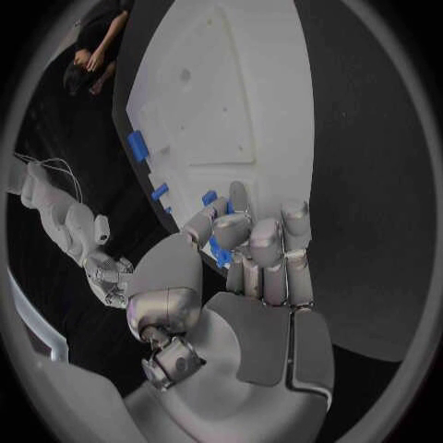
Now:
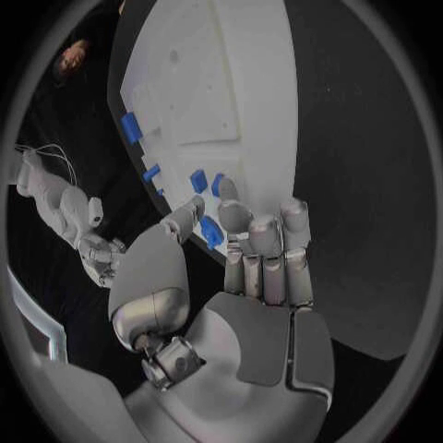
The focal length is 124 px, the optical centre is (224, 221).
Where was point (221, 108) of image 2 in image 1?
[237, 130]
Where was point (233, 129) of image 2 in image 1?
[250, 152]
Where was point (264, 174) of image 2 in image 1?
[279, 196]
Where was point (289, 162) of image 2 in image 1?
[305, 184]
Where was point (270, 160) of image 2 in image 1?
[286, 181]
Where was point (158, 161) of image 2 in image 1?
[166, 180]
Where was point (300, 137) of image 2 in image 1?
[316, 159]
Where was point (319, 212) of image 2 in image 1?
[334, 230]
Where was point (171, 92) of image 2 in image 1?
[181, 112]
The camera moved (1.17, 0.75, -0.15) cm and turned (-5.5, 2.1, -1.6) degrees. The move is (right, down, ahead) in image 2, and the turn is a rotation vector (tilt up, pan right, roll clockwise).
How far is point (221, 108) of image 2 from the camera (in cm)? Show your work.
Same point in image 1: (237, 130)
Lens distortion: too large to triangulate
Depth ~ 9.0 cm
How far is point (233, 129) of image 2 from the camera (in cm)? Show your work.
Same point in image 1: (250, 152)
Lens distortion: too large to triangulate
Depth ~ 9.7 cm
